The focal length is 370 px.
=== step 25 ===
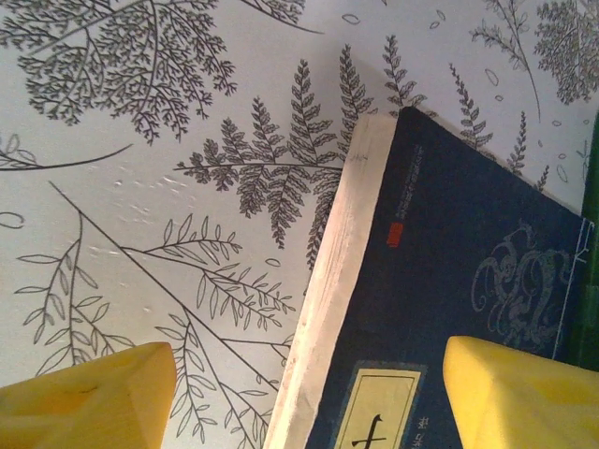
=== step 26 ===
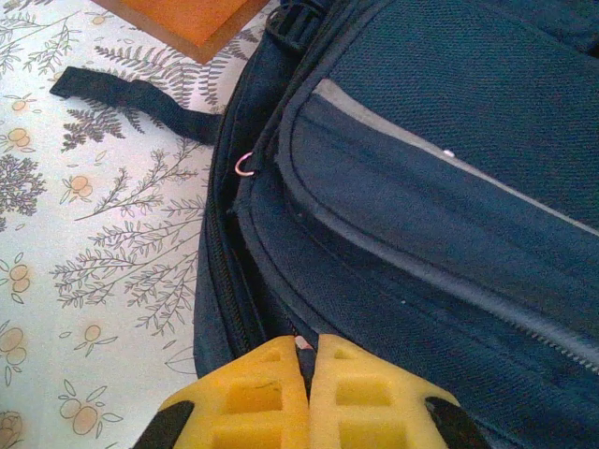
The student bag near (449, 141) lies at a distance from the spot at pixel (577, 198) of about 5.5 cm.
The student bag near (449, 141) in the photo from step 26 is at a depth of 14.3 cm.
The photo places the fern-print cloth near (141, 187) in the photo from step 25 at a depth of 10.3 cm.
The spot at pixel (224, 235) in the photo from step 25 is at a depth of 11.2 cm.
